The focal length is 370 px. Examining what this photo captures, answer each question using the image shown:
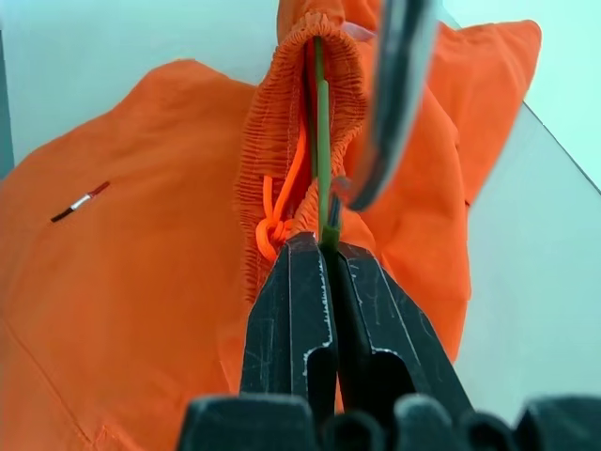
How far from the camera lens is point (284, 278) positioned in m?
0.072

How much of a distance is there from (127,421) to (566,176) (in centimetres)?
34.2

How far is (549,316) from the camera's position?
0.231m

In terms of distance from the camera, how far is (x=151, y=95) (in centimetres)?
27.2

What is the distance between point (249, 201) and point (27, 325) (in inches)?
5.60

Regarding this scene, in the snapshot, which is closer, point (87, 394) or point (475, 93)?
point (87, 394)

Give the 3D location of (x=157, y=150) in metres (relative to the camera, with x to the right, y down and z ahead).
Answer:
(-0.094, -0.050, 0.250)

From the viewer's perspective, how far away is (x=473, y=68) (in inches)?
11.03

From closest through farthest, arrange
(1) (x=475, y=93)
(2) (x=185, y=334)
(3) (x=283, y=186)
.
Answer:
(3) (x=283, y=186) → (2) (x=185, y=334) → (1) (x=475, y=93)

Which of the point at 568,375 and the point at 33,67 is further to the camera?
the point at 33,67

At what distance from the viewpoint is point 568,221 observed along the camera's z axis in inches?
10.58

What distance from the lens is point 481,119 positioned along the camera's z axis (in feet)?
0.905

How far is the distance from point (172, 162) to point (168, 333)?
113 millimetres

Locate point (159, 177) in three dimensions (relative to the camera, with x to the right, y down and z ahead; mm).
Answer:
(-89, -31, 240)

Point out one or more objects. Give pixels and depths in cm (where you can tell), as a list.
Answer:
- knotted drawstring [273, 230]: 14.4 cm
- thin greenish wire hanger [321, 123]

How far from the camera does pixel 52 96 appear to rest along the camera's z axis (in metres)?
0.276

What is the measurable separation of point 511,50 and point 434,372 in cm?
33.7

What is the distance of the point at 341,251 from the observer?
8.0 centimetres
